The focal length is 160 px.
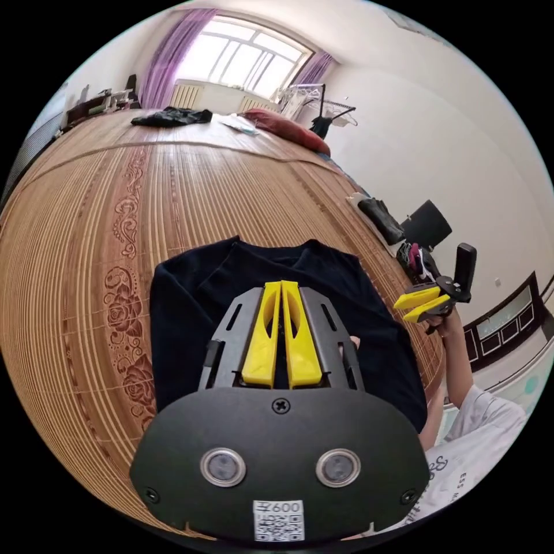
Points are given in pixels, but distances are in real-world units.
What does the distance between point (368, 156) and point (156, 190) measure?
4.280 metres

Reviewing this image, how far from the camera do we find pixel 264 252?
0.373 m

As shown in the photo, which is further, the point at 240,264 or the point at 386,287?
the point at 386,287

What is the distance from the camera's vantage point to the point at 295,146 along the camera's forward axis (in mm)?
1035

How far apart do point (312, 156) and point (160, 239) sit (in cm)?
130.6

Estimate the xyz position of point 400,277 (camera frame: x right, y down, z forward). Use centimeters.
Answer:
(60.2, -2.5, 67.9)

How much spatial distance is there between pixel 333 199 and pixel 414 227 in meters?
2.575

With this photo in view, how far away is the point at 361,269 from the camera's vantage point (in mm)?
521

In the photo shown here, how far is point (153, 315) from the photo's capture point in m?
0.190

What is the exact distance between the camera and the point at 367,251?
62.5 cm

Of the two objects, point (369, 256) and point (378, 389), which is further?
point (369, 256)

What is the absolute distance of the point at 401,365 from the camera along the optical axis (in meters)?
0.399

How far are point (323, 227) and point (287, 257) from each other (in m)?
0.272

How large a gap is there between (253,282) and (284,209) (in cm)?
32.6

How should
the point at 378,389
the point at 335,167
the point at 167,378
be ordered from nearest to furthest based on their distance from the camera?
the point at 167,378
the point at 378,389
the point at 335,167

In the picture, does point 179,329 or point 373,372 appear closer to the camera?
point 179,329

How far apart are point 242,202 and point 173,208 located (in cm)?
19.5

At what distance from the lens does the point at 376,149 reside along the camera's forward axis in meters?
2.494

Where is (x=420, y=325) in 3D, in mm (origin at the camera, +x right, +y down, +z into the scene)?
(632, 192, 552)

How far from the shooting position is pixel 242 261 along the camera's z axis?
1.068 ft

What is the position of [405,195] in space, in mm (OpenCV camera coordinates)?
(2607, -1805, 2489)

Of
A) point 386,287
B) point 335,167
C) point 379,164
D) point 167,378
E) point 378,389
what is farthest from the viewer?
point 379,164

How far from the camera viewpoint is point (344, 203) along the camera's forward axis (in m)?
0.771
